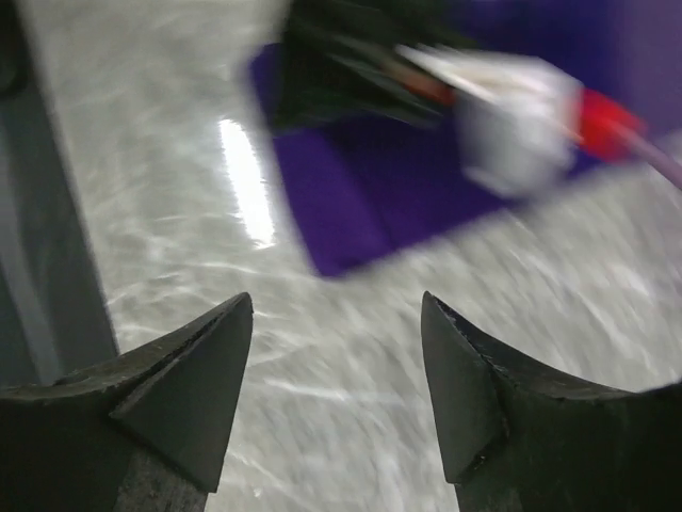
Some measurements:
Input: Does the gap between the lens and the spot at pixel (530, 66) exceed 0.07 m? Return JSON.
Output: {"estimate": true}
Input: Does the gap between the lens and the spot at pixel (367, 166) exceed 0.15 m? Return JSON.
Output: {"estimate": true}
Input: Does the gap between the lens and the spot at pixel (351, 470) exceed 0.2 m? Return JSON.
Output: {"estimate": true}
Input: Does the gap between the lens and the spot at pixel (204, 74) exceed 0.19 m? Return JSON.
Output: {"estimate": true}
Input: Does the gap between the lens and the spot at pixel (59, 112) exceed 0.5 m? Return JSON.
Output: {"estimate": false}
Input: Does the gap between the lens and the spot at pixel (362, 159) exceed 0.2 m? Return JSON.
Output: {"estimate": true}
